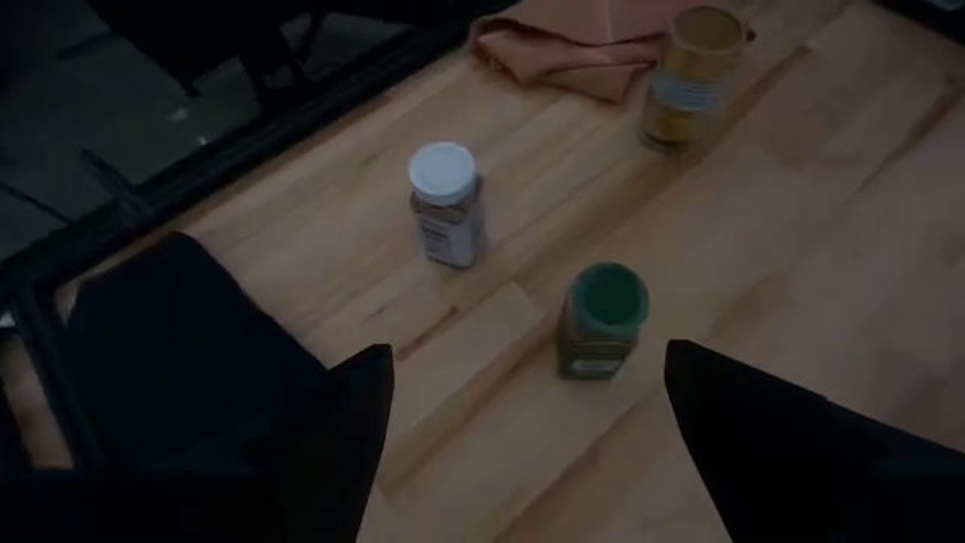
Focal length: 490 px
If the green-lidded jar at (605, 311) started tipping sideways toward the spice jar at (444, 201), which side of the green-lidded jar at (605, 311), left or right as the camera sees it, would need a brace? Left.
Would a sideways shift to the camera's left take the gripper toward or away from the green-lidded jar at (605, 311)? Away from.
